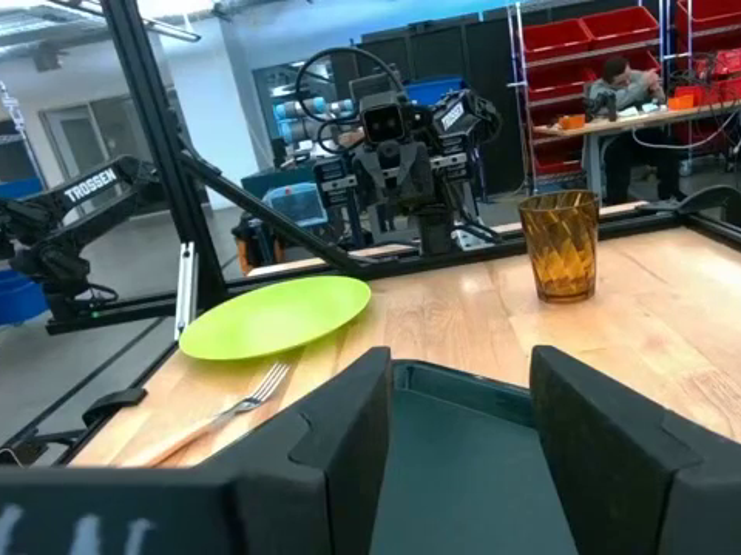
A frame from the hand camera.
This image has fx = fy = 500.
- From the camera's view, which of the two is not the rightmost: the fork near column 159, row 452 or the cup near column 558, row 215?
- The fork.
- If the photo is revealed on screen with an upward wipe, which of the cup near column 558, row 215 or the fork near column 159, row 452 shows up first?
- The fork.
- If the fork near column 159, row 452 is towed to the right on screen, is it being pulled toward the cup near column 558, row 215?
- Yes.
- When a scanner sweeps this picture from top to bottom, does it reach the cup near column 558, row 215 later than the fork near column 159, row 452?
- No.
